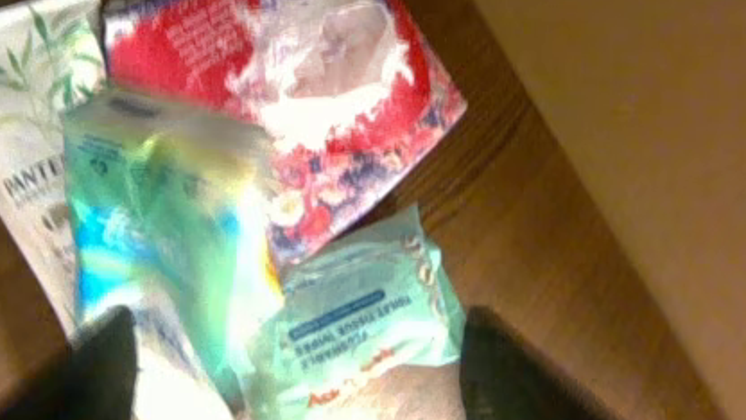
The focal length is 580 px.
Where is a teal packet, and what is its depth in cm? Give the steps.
Location: (169, 169)
Edges: (77, 253), (263, 238)
Size in pixels = sqrt((263 - 77)**2 + (253 - 238)**2) = 187 px
Actual size ~ 6.1 cm
Distance from the camera = focal length * actual size / size in pixels = 580 * 6.1 / 187 = 18.9 cm
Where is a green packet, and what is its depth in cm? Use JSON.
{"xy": [372, 318], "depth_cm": 26.0}
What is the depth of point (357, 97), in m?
0.253
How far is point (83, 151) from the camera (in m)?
0.194
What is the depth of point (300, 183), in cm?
23.4
